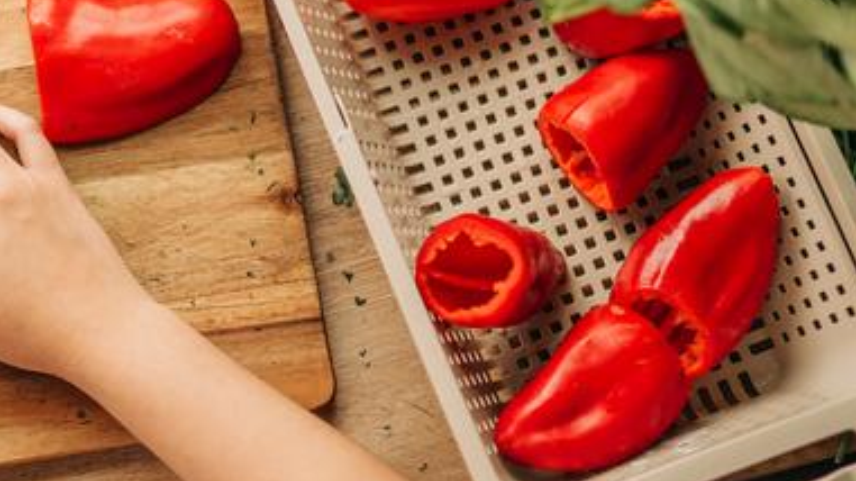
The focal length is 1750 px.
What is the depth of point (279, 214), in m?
0.788
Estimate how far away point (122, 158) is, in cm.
79.7
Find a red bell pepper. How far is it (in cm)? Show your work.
Position in the image: (124, 55)
Edges: (34, 68), (239, 39)
Size in the image = sqrt((239 - 34)^2 + (68 - 39)^2) = 207 px
Physical size: about 9.2 cm
Depth = focal length * physical size / size in the image = 1750 * 9.2 / 207 = 77.8 cm
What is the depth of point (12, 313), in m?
0.752
